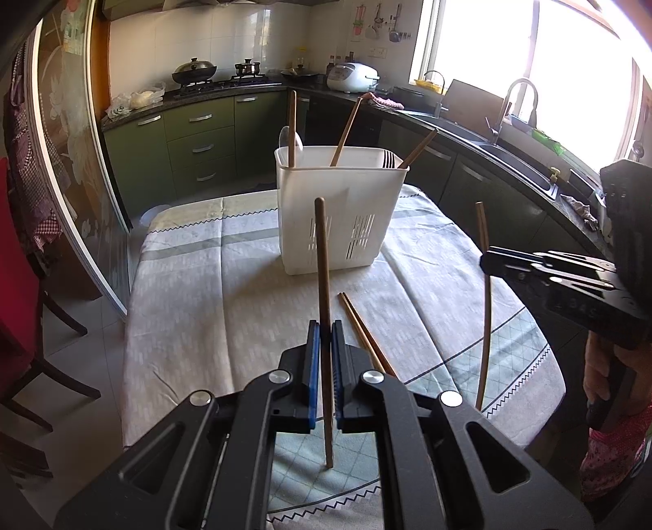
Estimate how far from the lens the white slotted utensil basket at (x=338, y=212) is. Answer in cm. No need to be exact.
Depth: 27 centimetres.
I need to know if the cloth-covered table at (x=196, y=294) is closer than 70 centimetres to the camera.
Yes.
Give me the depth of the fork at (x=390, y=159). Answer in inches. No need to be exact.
Maybe 11 inches.
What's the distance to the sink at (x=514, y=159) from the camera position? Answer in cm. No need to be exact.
Its depth is about 87 centimetres.
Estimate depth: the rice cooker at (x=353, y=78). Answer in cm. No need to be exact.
It's roughly 119 centimetres from the lens.
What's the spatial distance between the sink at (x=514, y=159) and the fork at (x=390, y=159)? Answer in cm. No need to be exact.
approx 109 centimetres
